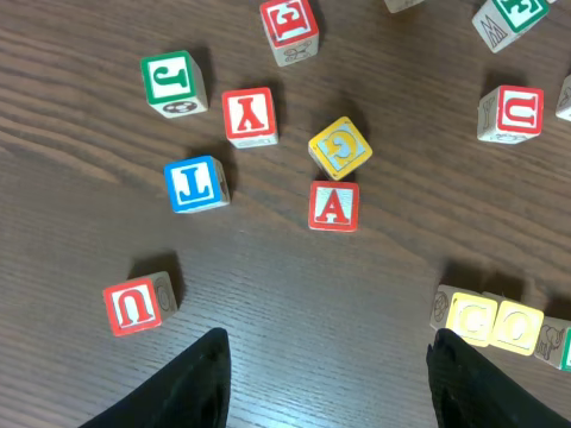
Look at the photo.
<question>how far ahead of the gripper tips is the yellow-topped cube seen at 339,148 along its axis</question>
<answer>16.4 cm</answer>
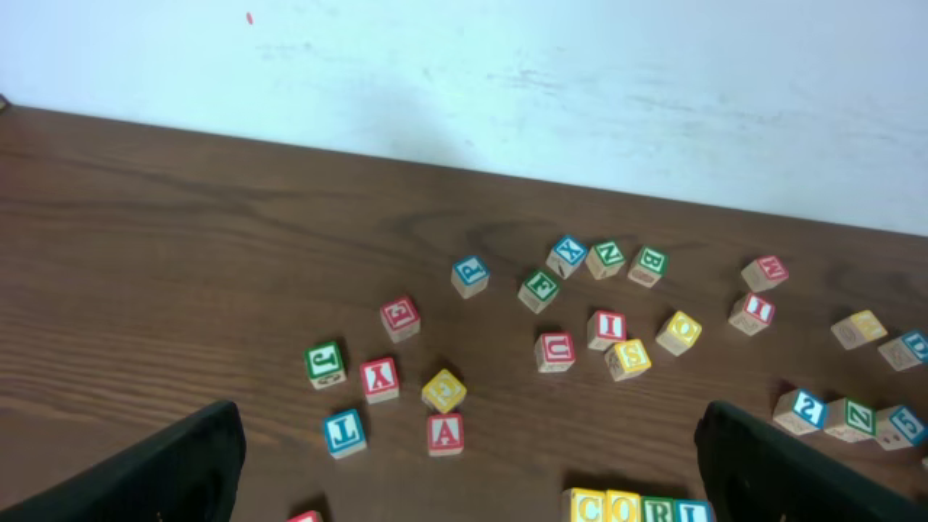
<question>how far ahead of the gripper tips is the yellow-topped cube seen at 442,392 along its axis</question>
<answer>26.1 cm</answer>
